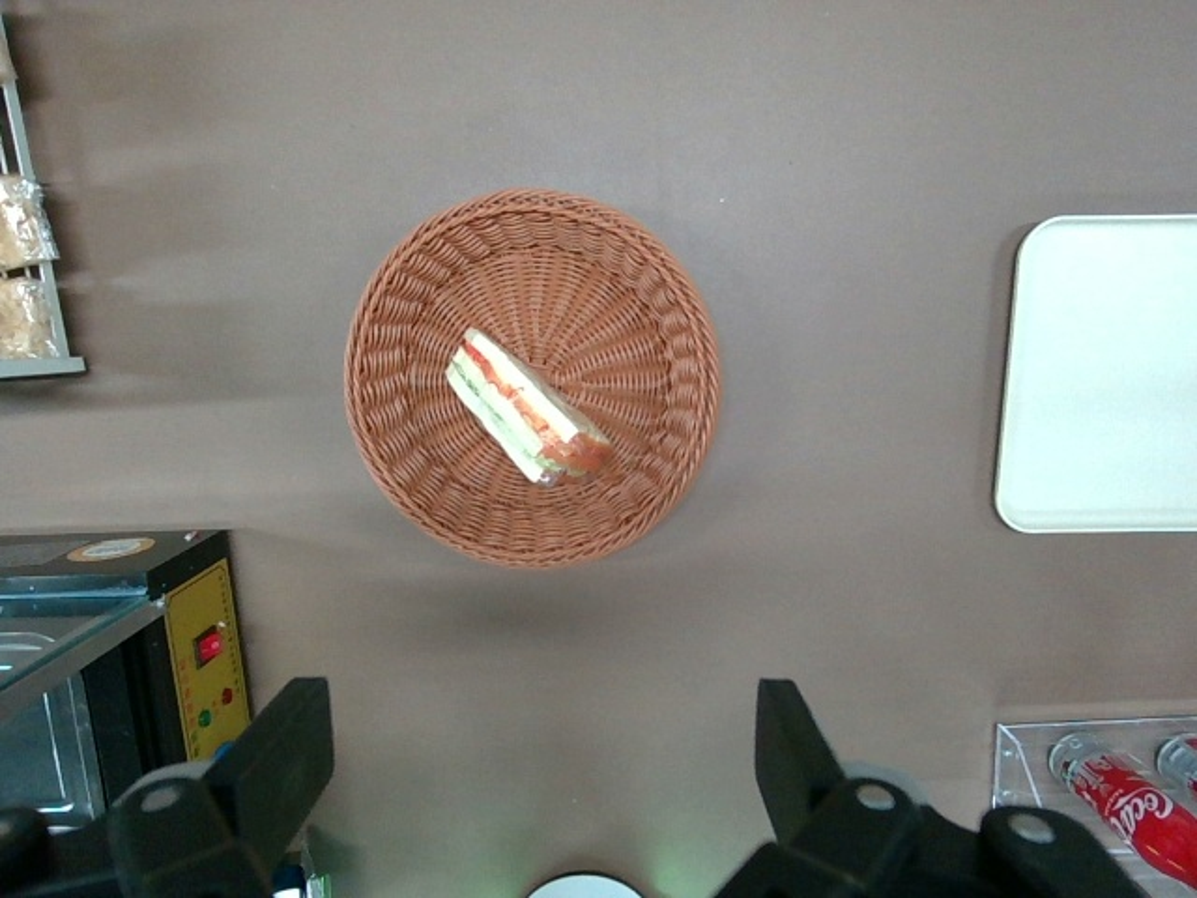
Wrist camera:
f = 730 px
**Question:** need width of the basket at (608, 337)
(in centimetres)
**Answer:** Best guess: 28.9 centimetres.

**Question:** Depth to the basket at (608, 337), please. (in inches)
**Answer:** 23.5 inches, roughly.

